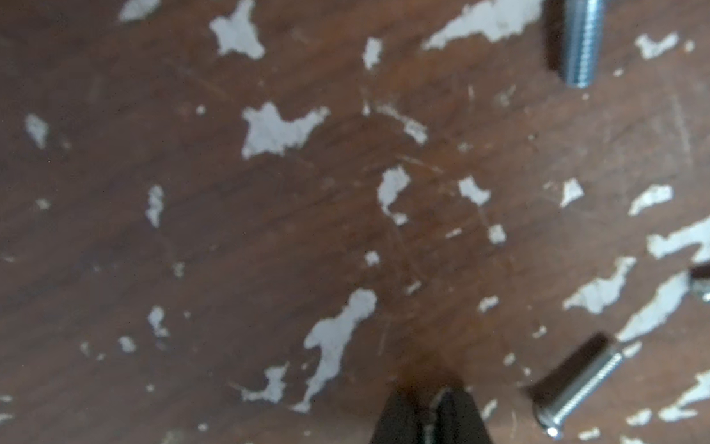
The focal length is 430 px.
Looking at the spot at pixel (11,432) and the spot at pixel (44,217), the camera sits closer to the spot at pixel (44,217).
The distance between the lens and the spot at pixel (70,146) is 7.9 cm.
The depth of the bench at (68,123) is 7.7 cm.
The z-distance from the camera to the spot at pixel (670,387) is 8.8 cm.
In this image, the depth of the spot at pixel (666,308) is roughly 7.9 cm.
